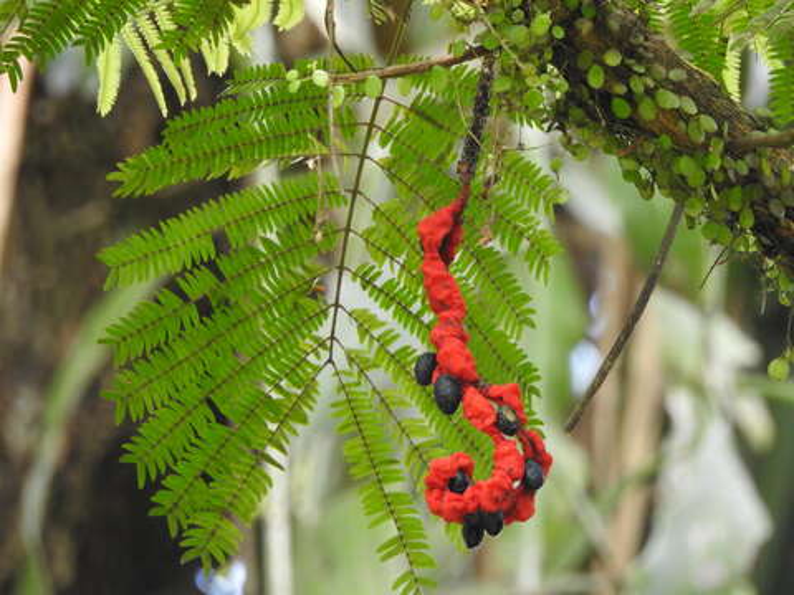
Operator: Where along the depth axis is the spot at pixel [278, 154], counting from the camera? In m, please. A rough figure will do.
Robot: 0.58
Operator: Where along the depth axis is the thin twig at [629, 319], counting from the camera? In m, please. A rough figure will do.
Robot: 0.58
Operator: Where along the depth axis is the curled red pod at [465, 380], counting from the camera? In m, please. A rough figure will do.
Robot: 0.51
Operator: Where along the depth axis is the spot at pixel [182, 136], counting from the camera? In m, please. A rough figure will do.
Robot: 0.56
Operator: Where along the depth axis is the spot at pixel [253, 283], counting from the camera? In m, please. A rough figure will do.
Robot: 0.57
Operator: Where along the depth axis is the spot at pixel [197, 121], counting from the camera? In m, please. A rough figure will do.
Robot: 0.57
